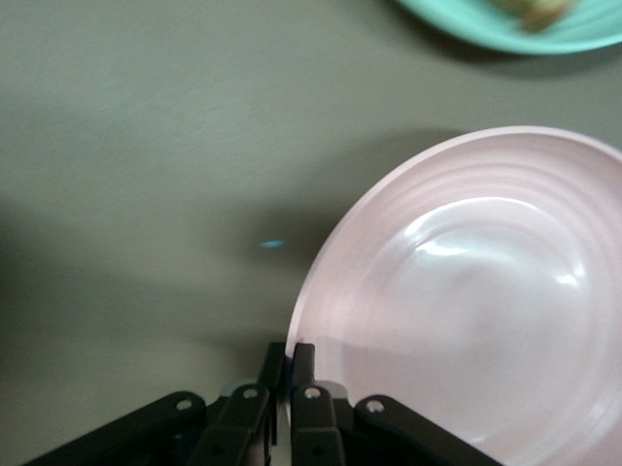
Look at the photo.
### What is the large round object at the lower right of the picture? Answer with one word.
Plate

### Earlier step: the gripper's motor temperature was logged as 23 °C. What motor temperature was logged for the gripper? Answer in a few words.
23 °C

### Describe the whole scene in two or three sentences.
A black gripper is closed around the rim of a shiny, pale pink plate on a plain greyish surface. Part of a mint-green dish with a blurry tan item on it shows at the top right. There is also a small blue-green mark on the surface.

### Give the depth of the plate at (x=466, y=292) relative to the camera. Give it in inches. Just the number.
7.6

### The point at (x=96, y=440) closer than the point at (x=272, y=349)?
yes

### What's the 3D distance the plate at (x=466, y=292) to the point at (x=96, y=440)? Give it in inches. Just the number.
6.6

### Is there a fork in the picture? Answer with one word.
No

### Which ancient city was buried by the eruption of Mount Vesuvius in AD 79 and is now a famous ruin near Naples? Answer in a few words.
Pompeii

